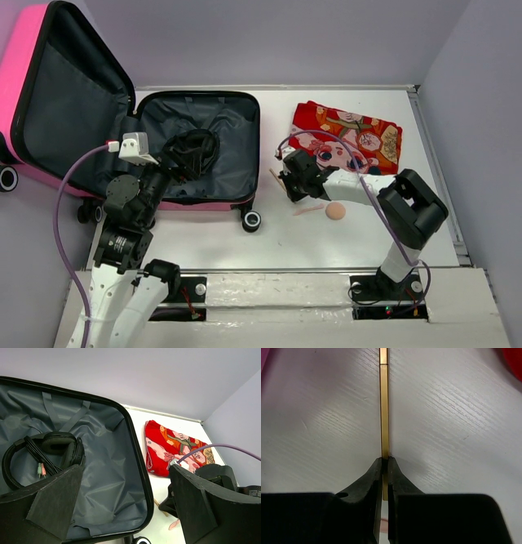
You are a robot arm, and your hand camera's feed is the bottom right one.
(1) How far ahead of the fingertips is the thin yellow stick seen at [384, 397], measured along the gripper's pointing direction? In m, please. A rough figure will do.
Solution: 0.03
